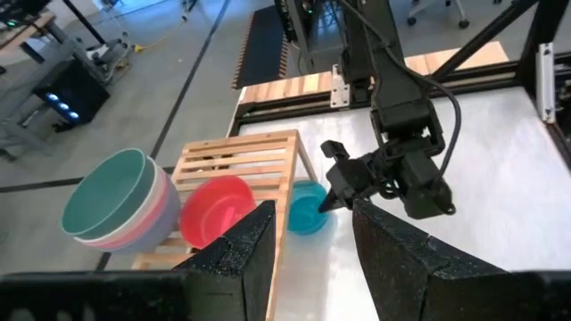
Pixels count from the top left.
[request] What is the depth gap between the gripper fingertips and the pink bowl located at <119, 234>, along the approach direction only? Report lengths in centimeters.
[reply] around 23.6 centimeters
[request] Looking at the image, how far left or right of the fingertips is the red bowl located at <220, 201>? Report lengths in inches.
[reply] left 4.6 inches
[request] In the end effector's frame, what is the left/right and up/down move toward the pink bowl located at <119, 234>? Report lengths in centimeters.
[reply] left 24.0 centimeters, then down 16.9 centimeters
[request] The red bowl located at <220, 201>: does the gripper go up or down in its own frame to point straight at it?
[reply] down
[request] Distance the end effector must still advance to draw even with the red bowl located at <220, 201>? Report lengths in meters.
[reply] around 0.309 meters
